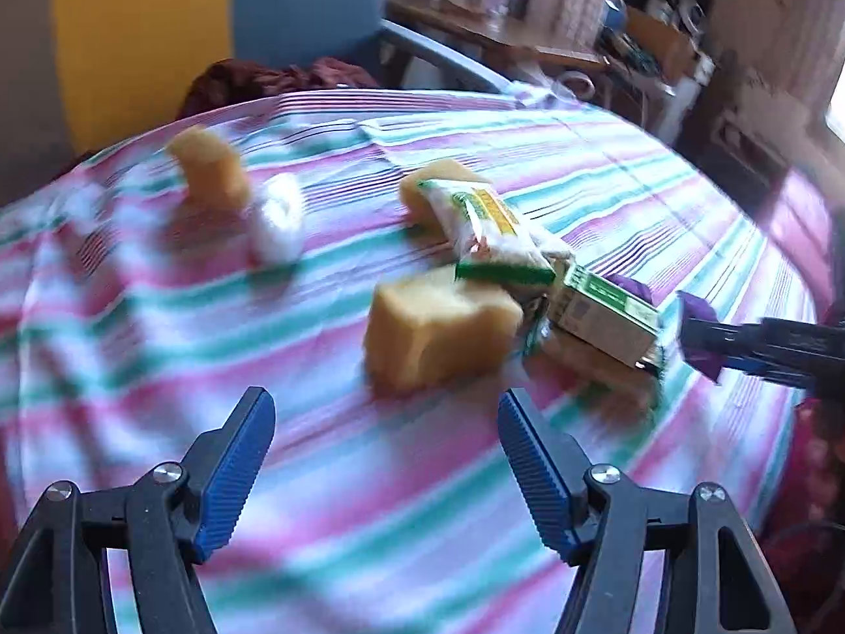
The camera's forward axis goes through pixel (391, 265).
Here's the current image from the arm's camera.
x, y, z in m of the snack packet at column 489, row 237 relative to the camera (x right, y down, z forward)? (0.058, -0.027, 0.217)
